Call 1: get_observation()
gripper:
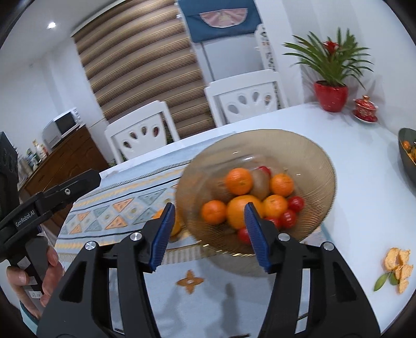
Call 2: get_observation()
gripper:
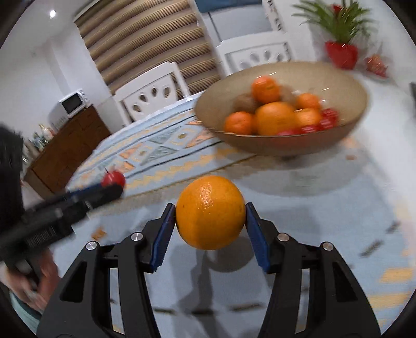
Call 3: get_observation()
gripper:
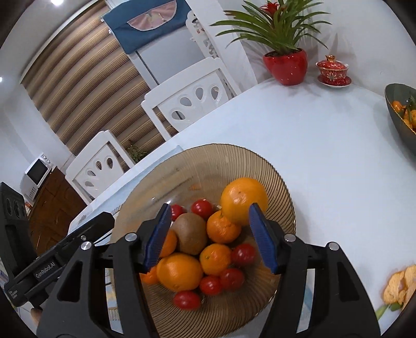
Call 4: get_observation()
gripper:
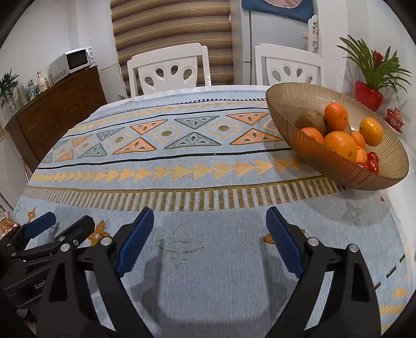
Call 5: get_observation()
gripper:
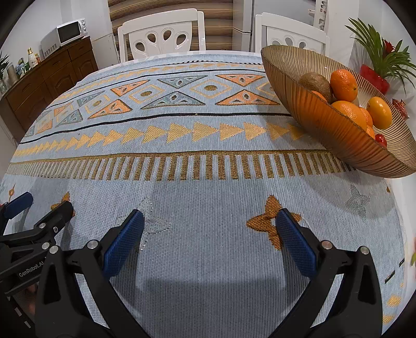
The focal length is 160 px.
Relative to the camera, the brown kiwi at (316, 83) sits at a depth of 138mm.
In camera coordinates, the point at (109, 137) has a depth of 166mm.
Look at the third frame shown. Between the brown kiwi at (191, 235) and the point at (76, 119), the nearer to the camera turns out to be the brown kiwi at (191, 235).
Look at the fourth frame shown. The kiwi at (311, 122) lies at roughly 185mm from the camera.
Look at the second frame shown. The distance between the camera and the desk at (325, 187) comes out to 137mm.
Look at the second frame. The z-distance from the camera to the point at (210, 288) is 113mm.
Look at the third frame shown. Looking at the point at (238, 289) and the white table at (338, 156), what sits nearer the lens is the point at (238, 289).
